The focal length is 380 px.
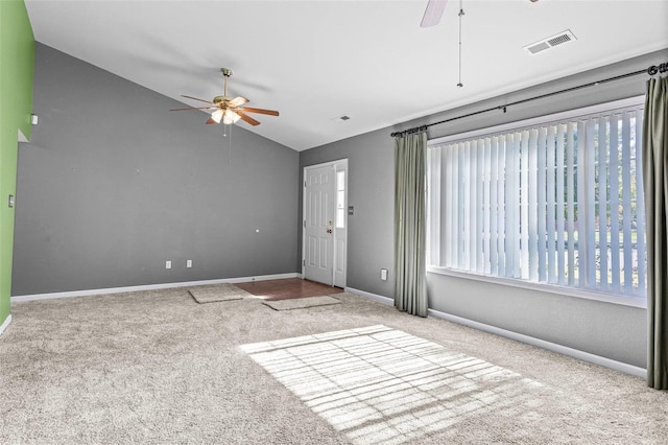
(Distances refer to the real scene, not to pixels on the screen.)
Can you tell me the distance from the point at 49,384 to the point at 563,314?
4.19 metres

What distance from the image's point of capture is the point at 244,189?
715cm

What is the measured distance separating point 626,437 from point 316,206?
5.70 meters

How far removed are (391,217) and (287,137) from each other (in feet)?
9.29

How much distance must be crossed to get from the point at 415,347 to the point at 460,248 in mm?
1417

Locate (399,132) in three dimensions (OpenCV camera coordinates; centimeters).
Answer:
(92, -127, 530)

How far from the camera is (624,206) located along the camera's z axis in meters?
3.07

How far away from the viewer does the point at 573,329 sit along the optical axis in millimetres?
3410

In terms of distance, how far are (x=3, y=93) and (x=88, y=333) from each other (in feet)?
7.88

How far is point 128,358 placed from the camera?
10.4 ft

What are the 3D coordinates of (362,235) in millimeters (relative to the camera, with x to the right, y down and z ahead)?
(459, 209, 6043)

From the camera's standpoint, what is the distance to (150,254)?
244 inches

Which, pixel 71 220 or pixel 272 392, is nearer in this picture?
pixel 272 392

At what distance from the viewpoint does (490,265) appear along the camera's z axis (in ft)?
13.5

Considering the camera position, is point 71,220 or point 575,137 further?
point 71,220

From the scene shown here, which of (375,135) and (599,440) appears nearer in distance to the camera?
(599,440)

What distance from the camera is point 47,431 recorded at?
205 centimetres

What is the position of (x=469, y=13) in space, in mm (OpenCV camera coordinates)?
(1051, -1627, 2936)

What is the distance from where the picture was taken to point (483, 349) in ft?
11.7

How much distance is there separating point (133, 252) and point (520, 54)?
5893 millimetres

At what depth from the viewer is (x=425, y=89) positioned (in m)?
4.29

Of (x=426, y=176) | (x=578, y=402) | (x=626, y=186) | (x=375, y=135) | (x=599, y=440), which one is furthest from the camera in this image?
(x=375, y=135)

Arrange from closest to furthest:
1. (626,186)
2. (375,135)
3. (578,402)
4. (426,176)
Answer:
1. (578,402)
2. (626,186)
3. (426,176)
4. (375,135)
